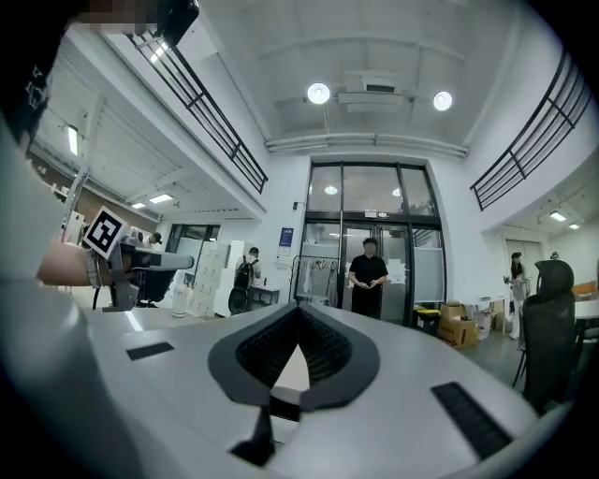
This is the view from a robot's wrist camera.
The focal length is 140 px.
Question: If you measured from the camera, would the spot at pixel x=340, y=128 or the spot at pixel x=222, y=247 be closer?
Answer: The spot at pixel x=222, y=247.

Question: Which is nearer in depth, the spot at pixel x=390, y=211 or the spot at pixel x=207, y=238?
Answer: The spot at pixel x=390, y=211.

Question: Is it the case that the spot at pixel x=389, y=195 is closer to the camera than the spot at pixel x=309, y=160? Answer yes or no.
Answer: Yes.

Question: Estimate how far from the lens the spot at pixel x=268, y=268 is. [feet]
Answer: 9.7 feet.

